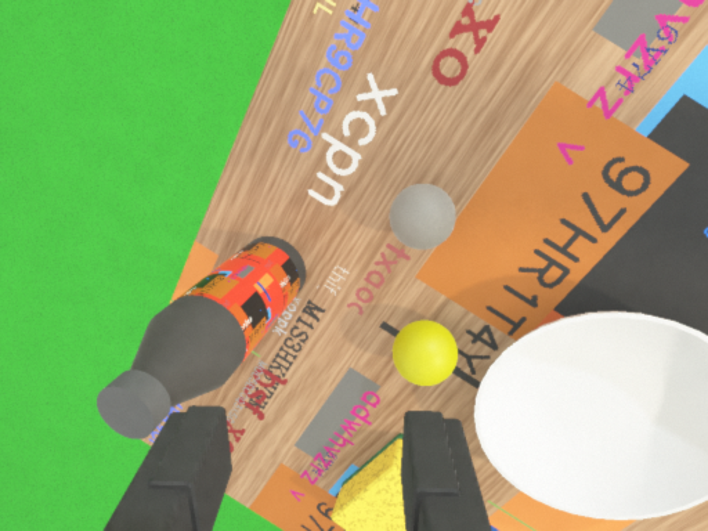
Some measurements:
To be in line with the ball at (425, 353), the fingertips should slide 53 mm to the right.
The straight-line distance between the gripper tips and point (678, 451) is 320 mm.
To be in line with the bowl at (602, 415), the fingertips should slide 185 mm to the right.
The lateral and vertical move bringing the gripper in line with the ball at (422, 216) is 46 mm to the right and 6 mm up.
